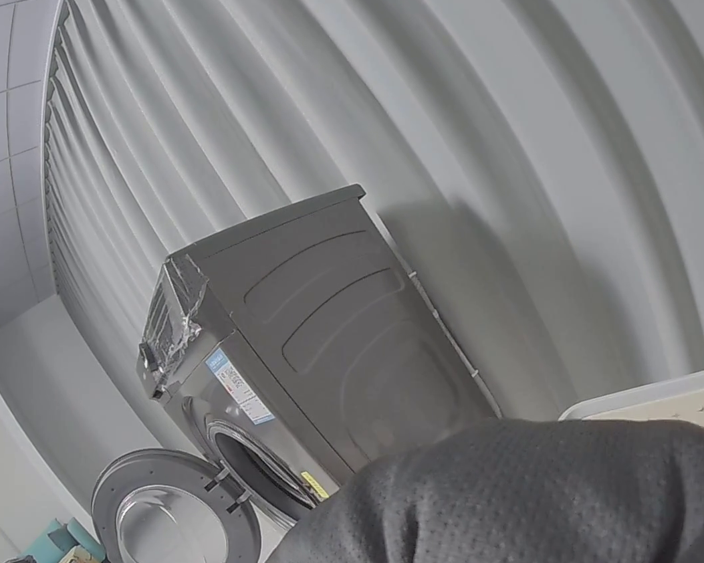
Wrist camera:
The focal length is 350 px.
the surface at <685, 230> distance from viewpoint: 0.477 meters.
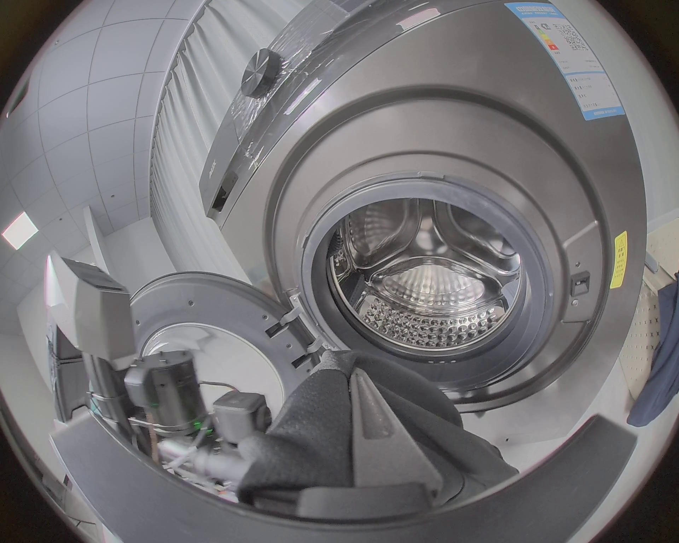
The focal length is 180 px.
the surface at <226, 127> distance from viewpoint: 0.195 meters.
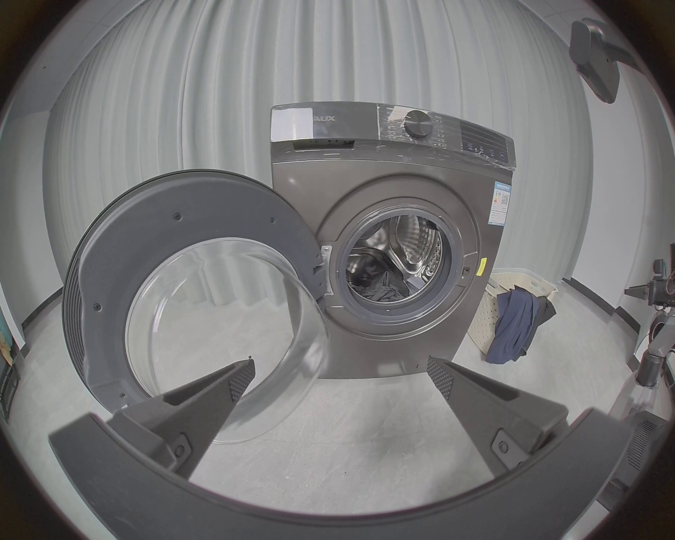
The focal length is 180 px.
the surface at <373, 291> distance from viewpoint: 0.691 meters.
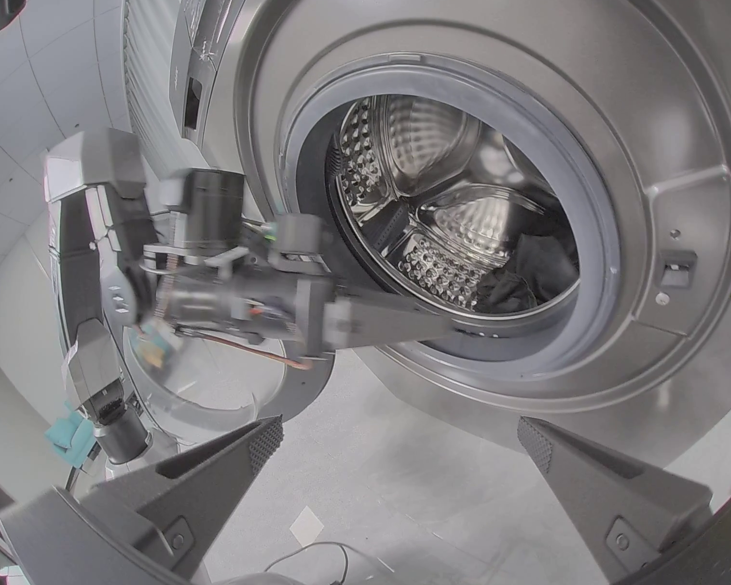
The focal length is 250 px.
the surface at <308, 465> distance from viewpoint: 0.635 meters.
